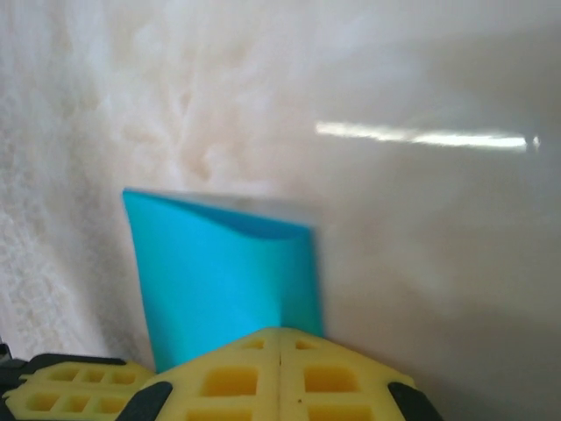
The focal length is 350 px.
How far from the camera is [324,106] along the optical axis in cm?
6.8

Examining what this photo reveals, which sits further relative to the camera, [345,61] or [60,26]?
[60,26]

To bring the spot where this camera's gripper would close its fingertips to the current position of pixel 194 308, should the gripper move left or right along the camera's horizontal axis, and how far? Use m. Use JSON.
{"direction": "left", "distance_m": 0.030}

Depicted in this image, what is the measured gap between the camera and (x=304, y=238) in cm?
7.8

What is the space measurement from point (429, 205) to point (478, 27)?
27 millimetres

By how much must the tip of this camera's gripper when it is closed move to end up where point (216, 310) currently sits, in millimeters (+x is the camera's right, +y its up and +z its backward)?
(-21, 5, -14)

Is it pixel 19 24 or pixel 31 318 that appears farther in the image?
pixel 31 318

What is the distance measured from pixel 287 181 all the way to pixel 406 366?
46 mm

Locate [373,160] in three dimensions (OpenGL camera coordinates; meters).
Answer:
(0.017, 0.010, -0.064)

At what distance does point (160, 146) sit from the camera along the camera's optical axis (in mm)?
109

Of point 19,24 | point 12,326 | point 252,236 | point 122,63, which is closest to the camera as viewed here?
point 252,236

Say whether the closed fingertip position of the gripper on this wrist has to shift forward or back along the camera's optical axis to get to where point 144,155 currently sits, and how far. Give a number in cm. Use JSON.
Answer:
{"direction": "forward", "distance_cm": 2.4}

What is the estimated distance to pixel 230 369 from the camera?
7.1 cm

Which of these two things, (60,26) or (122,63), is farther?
(60,26)

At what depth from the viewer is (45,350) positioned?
326 mm

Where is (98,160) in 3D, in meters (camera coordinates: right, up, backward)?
(-0.076, 0.023, -0.143)

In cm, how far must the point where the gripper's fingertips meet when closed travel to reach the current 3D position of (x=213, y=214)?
4.1

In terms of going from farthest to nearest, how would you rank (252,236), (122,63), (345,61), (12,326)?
(12,326) → (122,63) → (252,236) → (345,61)

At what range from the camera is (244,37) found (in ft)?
0.253

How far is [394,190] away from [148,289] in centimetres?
11.0

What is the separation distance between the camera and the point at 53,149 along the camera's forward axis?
176 millimetres

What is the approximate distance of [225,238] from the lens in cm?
9.6

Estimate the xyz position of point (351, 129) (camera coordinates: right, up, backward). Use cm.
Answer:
(1.3, 1.6, -6.5)

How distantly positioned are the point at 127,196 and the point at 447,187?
0.373 ft

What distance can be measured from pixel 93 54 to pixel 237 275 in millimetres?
99

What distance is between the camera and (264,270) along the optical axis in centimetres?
8.8
